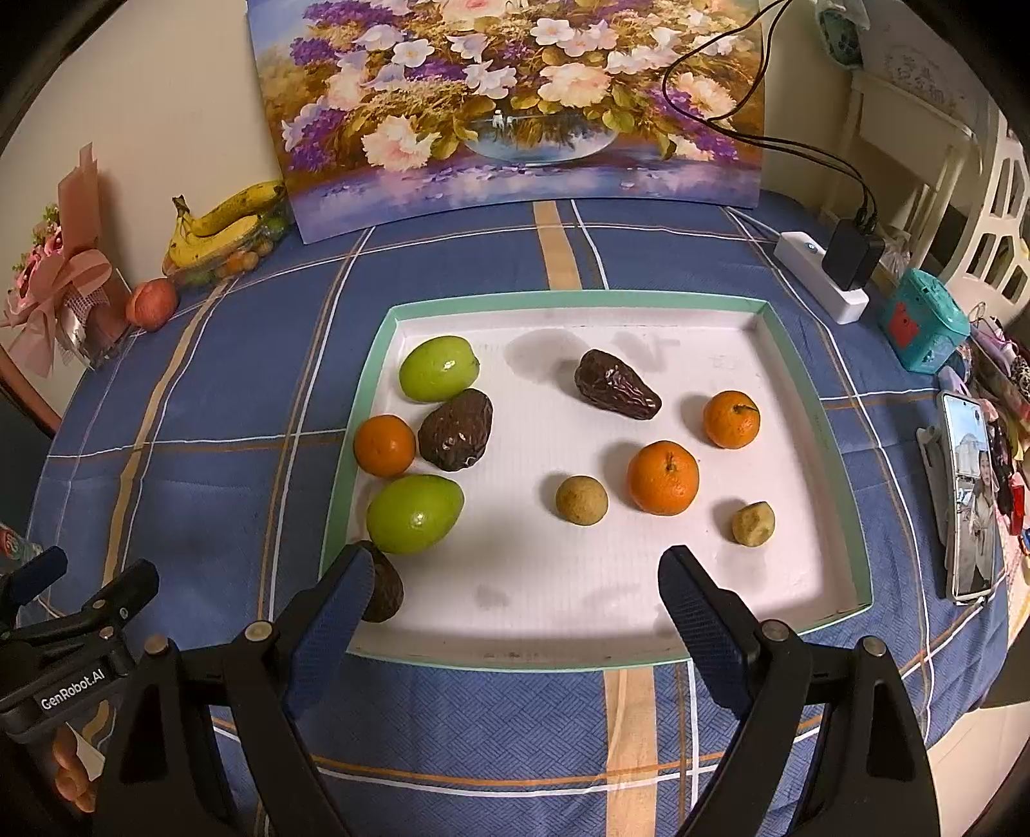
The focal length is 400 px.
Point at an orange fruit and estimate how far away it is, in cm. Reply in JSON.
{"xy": [663, 478], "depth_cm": 18.2}
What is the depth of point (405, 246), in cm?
36.2
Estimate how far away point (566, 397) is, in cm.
24.8
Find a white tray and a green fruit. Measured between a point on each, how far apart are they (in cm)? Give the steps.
White tray: at (520, 588), depth ≈ 19.2 cm
Green fruit: at (416, 510), depth ≈ 18.4 cm
Difference across the image ≈ 6.5 cm
Depth difference = 19.2 − 18.4 = 0.8 cm
Straight-line distance = √(difference across the image² + depth difference²) = √(6.5² + 0.8²) = 6.5 cm
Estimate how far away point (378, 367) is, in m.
0.253
